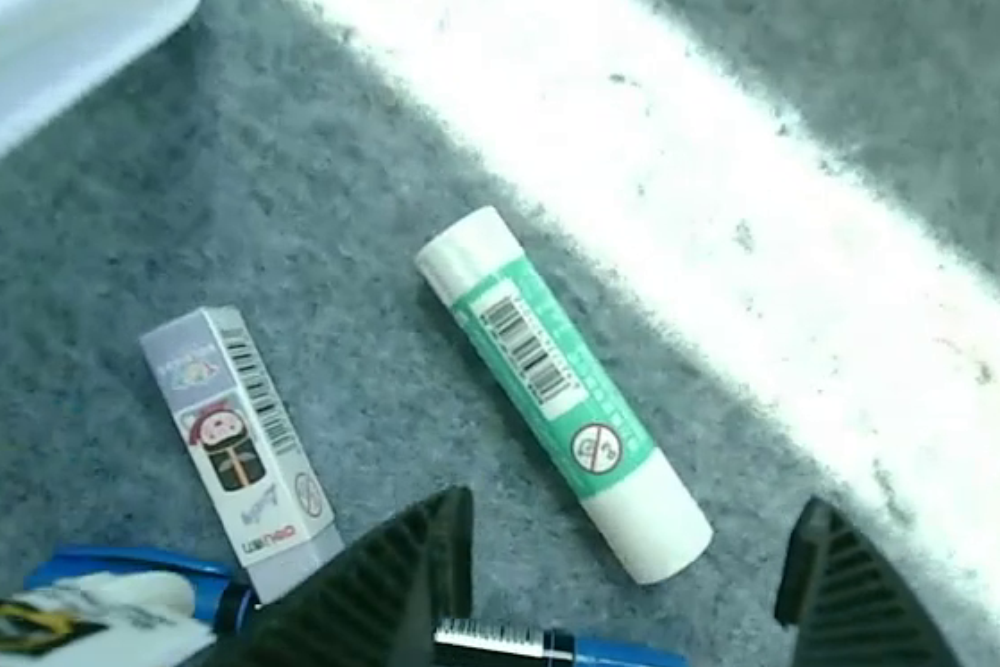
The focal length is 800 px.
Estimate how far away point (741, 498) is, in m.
0.177
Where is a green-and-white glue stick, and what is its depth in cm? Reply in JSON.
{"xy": [566, 392], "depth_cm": 15.7}
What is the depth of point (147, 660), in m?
0.150
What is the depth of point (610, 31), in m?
0.172
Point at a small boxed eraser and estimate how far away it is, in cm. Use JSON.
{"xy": [240, 437], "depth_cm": 16.0}
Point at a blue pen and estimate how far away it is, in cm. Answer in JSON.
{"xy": [555, 657], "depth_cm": 17.0}
